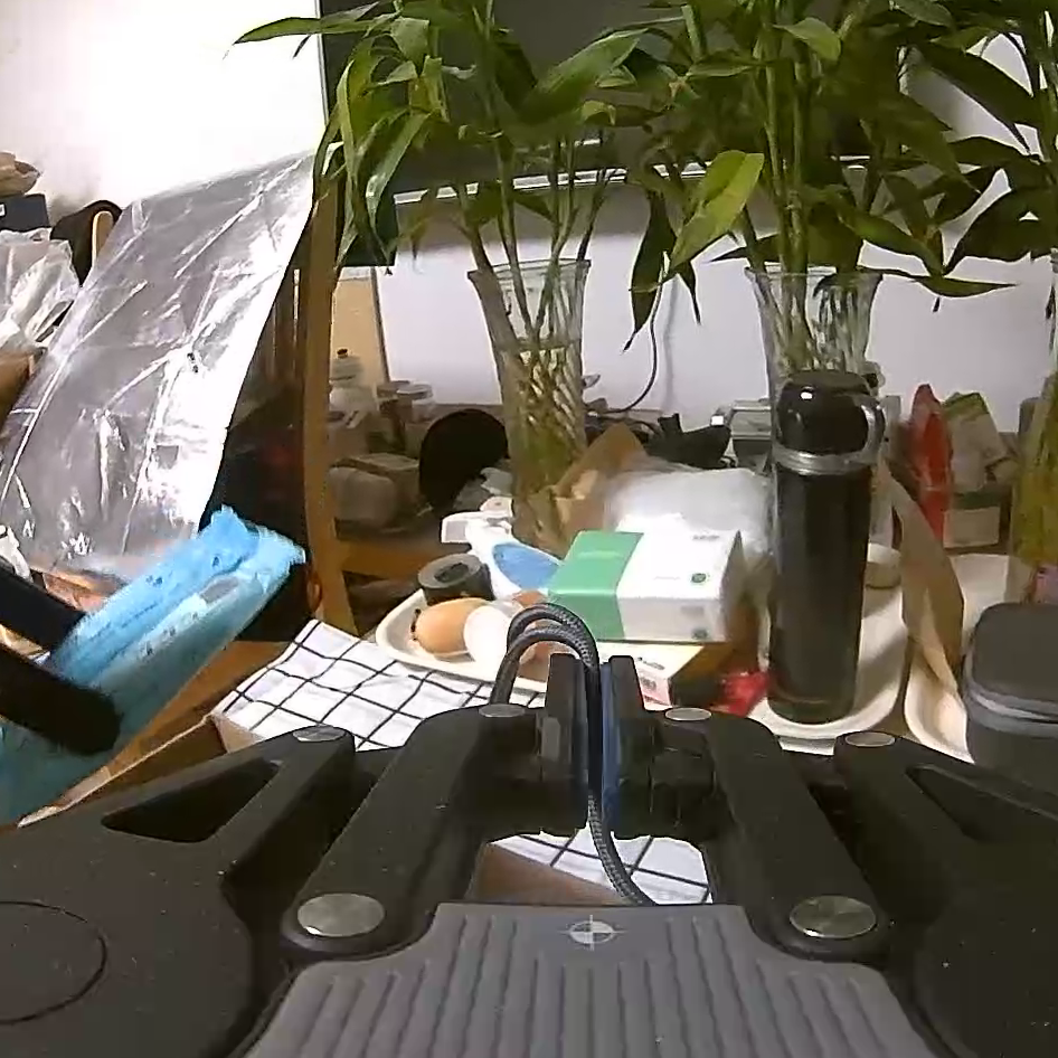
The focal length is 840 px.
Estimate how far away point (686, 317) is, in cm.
128.3
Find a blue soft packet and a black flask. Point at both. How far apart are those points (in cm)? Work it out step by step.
Blue soft packet: at (139, 649), depth ≈ 21.7 cm
Black flask: at (828, 427), depth ≈ 49.6 cm
Offset in the image plane ≈ 28.7 cm
Depth offset = 49.6 − 21.7 = 27.9 cm
Distance = √(offset in the image plane² + depth offset²) = √(28.7² + 27.9²) = 40.0 cm
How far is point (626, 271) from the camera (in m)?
1.294
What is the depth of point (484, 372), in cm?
145.5
